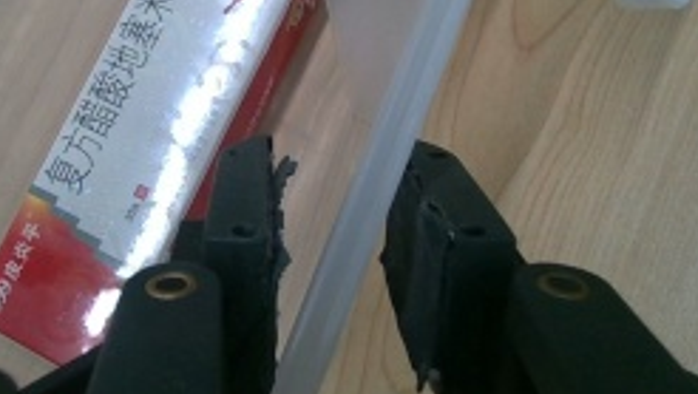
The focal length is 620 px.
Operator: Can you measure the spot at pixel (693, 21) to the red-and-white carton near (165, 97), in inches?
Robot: 5.7 inches.
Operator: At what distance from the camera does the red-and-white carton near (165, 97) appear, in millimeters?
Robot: 149 millimeters.
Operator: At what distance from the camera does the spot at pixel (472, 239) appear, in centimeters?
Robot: 7.7 centimeters.
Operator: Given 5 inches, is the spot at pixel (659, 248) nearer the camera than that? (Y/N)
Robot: N.
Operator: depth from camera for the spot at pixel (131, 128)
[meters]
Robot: 0.148 meters.
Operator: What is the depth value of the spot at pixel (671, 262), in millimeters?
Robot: 170 millimeters.
